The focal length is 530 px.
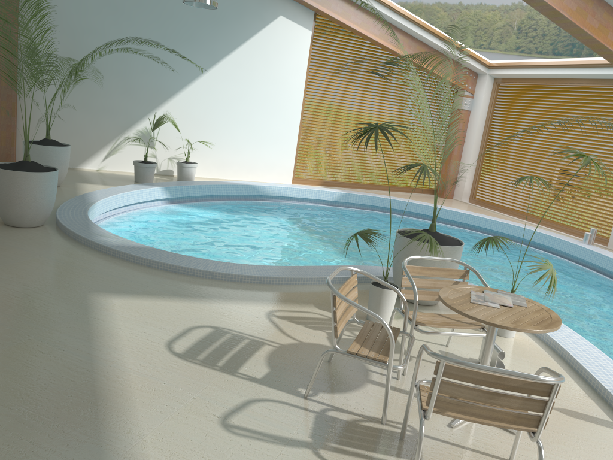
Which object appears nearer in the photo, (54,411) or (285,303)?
(54,411)

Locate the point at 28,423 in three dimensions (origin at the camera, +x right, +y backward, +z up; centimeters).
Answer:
(-137, -262, -96)

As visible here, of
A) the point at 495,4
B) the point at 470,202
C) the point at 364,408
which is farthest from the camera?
the point at 495,4

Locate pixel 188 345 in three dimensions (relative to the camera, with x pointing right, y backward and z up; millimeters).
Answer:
(-812, -3667, -800)

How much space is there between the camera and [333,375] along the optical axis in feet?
11.6

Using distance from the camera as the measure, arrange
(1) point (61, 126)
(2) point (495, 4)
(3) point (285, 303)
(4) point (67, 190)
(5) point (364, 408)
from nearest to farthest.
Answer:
(5) point (364, 408)
(3) point (285, 303)
(4) point (67, 190)
(1) point (61, 126)
(2) point (495, 4)

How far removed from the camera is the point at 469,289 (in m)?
3.40

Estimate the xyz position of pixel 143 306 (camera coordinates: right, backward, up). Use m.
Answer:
(-1.29, -4.20, -0.61)

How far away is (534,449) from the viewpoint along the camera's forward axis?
302 cm

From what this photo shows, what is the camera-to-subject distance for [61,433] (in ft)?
8.50

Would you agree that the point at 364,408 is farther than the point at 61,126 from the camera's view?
No

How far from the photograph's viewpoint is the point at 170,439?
2.66 meters

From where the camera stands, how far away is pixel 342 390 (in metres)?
3.37

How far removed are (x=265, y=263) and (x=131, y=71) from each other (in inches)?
214

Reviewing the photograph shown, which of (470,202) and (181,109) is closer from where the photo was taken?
(181,109)

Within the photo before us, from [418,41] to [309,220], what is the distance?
5.19 meters

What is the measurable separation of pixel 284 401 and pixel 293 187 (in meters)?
8.08

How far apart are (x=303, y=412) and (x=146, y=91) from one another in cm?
851

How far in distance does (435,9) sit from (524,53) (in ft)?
10.4

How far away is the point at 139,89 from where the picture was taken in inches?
396

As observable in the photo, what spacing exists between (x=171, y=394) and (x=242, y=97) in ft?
28.4

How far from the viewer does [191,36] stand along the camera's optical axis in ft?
33.4

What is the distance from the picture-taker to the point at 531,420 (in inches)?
95.2
